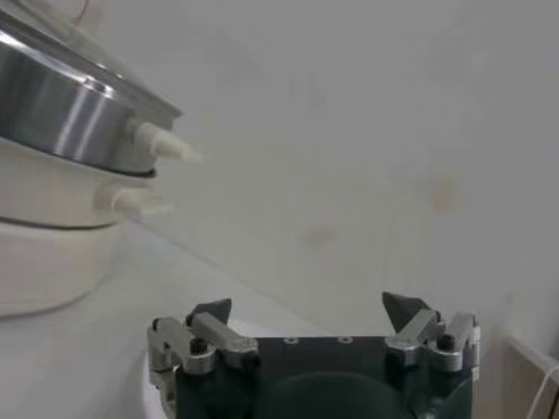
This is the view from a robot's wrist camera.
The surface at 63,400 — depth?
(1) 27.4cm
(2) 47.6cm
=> 1
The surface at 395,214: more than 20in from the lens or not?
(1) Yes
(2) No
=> 1
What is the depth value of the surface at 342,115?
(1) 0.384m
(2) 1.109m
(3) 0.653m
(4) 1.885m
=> 3
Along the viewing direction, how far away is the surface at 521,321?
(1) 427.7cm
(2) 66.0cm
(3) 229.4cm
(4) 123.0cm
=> 2
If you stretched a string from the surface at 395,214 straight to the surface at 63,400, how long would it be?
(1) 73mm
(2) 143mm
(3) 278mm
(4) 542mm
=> 4
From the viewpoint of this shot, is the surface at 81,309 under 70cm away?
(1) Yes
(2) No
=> 1
